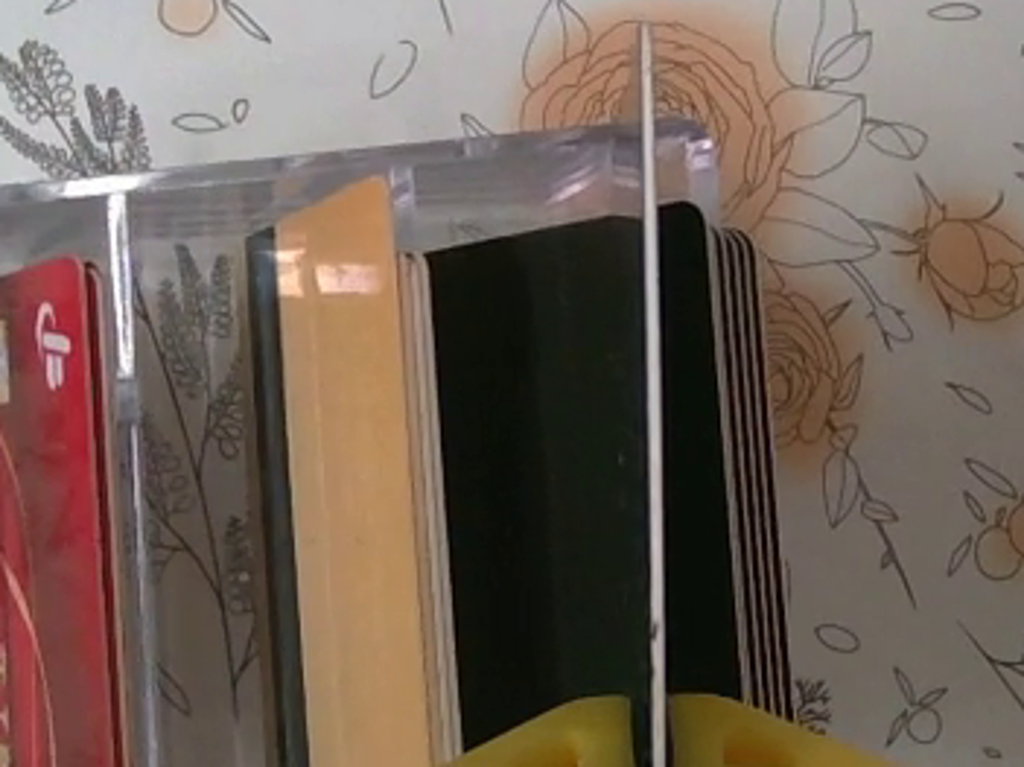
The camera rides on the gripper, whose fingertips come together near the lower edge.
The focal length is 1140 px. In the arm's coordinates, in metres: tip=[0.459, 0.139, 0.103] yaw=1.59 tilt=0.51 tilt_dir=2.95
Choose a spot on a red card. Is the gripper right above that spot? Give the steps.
Red card: pixel (16, 345)
Going straight down, the gripper lands at: (580, 580)
Error right in the image ≈ -0.070 m
Error up in the image ≈ 0.036 m
Image right, in the arm's axes = (cos(yaw), sin(yaw)) = (cos(1.59), sin(1.59)) = (-0.019, 1.000)
Image up, in the arm's axes = (-sin(yaw), cos(yaw)) = (-1.000, -0.019)
Move = error right * image right + error up * image up = -0.070 * (-0.019, 1.000) + 0.036 * (-1.000, -0.019) = (-0.035, -0.071) m
Goal = tip + move = (0.459, 0.139) + (-0.035, -0.071) = (0.424, 0.068) m
Length of the move = sqrt((-0.035)^2 + (-0.071)^2) = 0.079 m
Lined up (within 0.02 m)? 0.079 >= 0.02, so no
